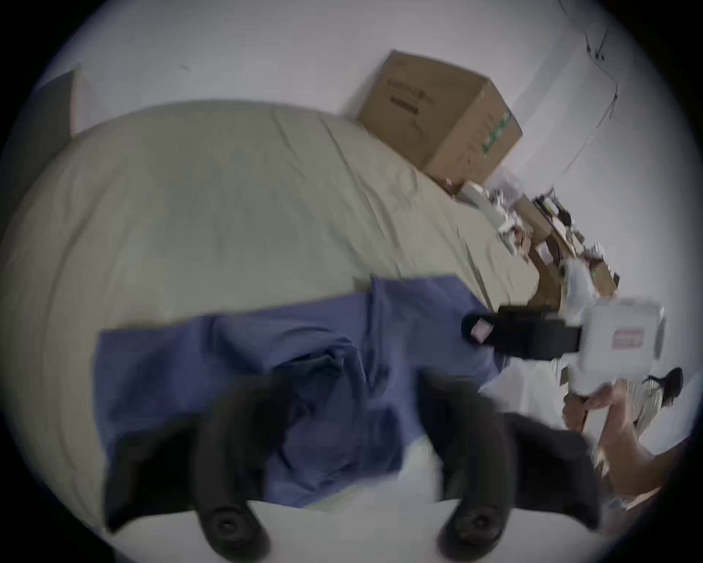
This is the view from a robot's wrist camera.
Query: Tell me how far into the scene the point at <431, 175> sits, measured from the camera.
A. 149.1 centimetres B. 105.8 centimetres C. 75.1 centimetres D. 53.3 centimetres
Result: C
Query: Give the 3D distance separating the point at <501, 268> and the point at <395, 104>.
A. 84.8 centimetres B. 44.2 centimetres C. 23.0 centimetres D. 12.0 centimetres
Result: A
Query: Pick the farther one: the point at <395, 104> or the point at <284, 211>.
A. the point at <284, 211> B. the point at <395, 104>
Result: B
Query: What's the z-distance of the point at <449, 129> from the camera?
A. 57.6 centimetres B. 128.3 centimetres C. 86.0 centimetres D. 191.6 centimetres
Result: A
